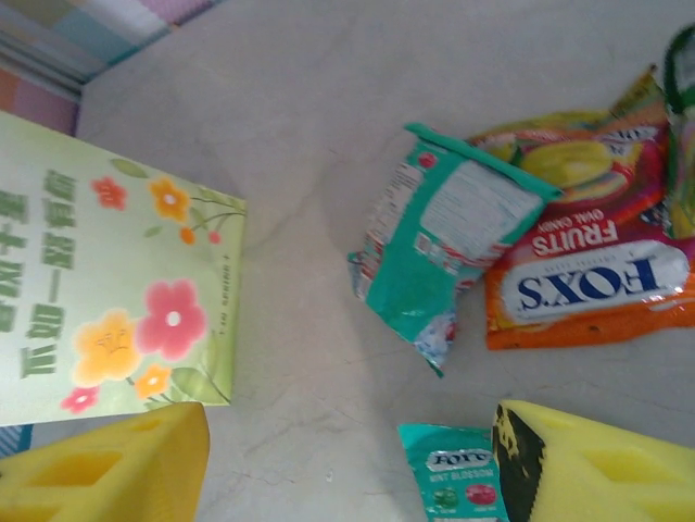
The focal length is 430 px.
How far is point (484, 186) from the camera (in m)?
0.263
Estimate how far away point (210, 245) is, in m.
0.386
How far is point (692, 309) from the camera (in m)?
0.228
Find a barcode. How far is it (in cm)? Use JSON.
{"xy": [424, 244], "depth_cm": 28.3}
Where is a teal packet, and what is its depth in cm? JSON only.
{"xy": [457, 206], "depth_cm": 26.8}
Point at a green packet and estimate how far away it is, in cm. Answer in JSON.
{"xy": [679, 206], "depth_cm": 22.4}
